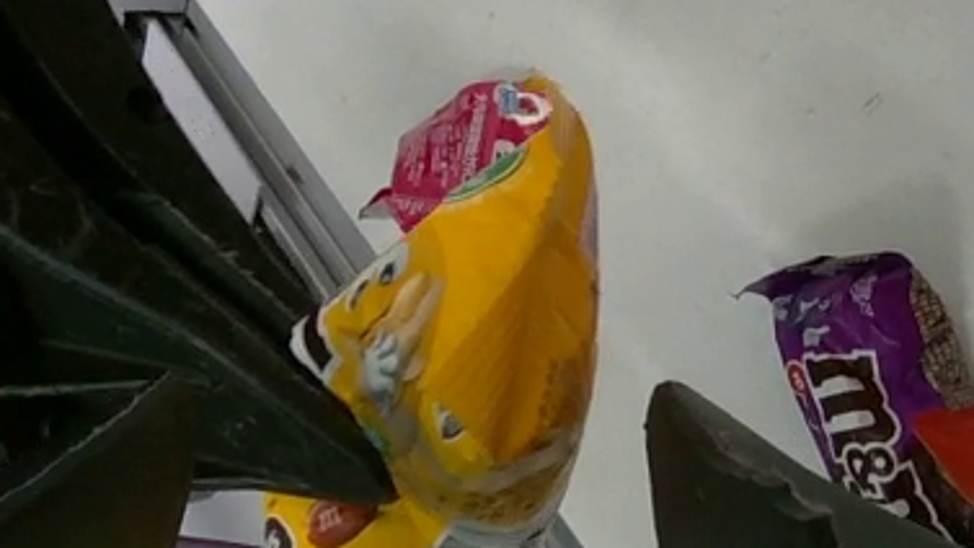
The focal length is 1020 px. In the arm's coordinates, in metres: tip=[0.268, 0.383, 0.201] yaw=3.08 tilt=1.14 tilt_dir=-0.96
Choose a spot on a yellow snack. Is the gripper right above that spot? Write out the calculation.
Yellow snack: at (458, 342)
Where the gripper would land: (420, 403)
Offset right in the image ≈ 0.023 m
Offset up in the image ≈ 0.013 m
Image right, in the arm's axes = (cos(yaw), sin(yaw)) = (cos(3.08), sin(3.08)) = (-0.998, 0.062)
Image up, in the arm's axes = (-sin(yaw), cos(yaw)) = (-0.062, -0.998)
Move = offset right * image right + offset up * image up = 0.023 * (-0.998, 0.062) + 0.013 * (-0.062, -0.998) = (-0.024, -0.012) m
New position = tip + move = (0.268, 0.383) + (-0.024, -0.012) = (0.244, 0.371) m
Distance to move = sqrt((-0.024)^2 + (-0.012)^2) = 0.027 m
Lined up (within 0.02 m)? 0.027 >= 0.02, so no
